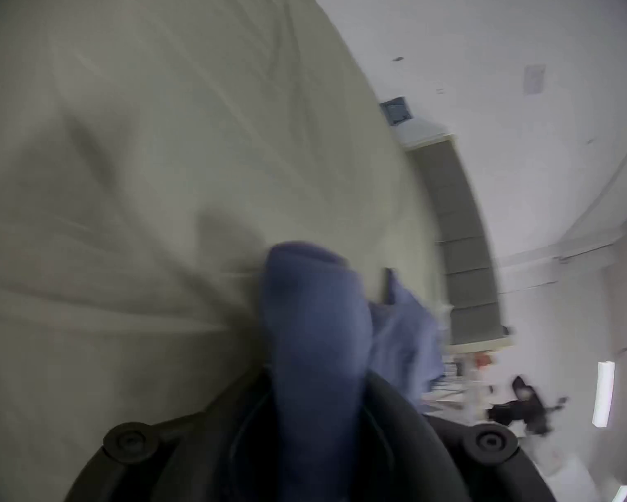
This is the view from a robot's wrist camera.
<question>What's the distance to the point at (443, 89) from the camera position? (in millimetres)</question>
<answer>950 mm</answer>
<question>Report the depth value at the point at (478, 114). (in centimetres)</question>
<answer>105.7 cm</answer>
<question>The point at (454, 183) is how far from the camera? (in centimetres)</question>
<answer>104.5 cm</answer>
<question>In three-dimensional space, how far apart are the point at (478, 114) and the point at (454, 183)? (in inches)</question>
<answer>22.8 in</answer>
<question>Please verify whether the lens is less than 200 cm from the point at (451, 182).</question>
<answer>Yes</answer>
